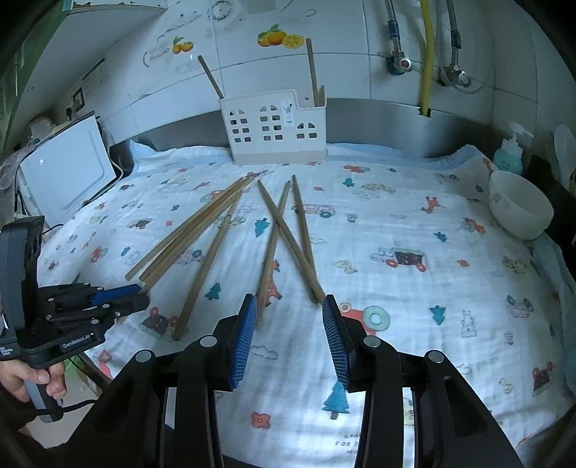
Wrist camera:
Looking at the spot at pixel [160, 235] and the spot at pixel [397, 171], the camera sits closer to the spot at pixel [160, 235].
Looking at the spot at pixel [365, 345] and the spot at pixel [448, 199], the camera sits closer to the spot at pixel [365, 345].
Looking at the spot at pixel [462, 351] and the spot at pixel [168, 263], the camera sits closer to the spot at pixel [462, 351].
In camera coordinates, the spot at pixel [433, 127] has a depth of 14 inches.
The distance from the spot at pixel [168, 263] to the spot at pixel [433, 127] is 22 inches.
